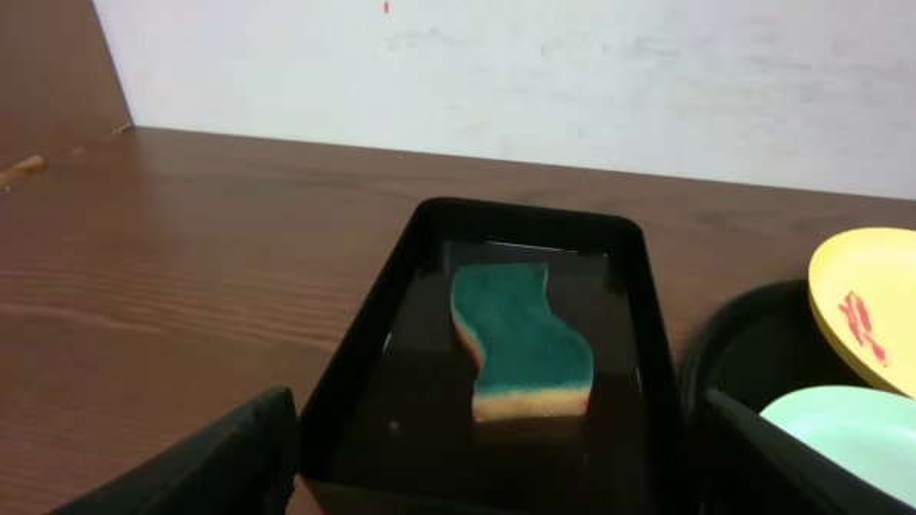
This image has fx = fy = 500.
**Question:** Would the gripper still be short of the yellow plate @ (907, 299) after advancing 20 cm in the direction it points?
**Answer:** Yes

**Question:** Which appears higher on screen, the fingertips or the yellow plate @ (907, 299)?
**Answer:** The yellow plate @ (907, 299)

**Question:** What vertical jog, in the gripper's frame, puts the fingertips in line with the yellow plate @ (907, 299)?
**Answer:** Down: 13.3 cm

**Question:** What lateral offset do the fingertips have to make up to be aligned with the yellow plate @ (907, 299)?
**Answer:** Right: 31.2 cm

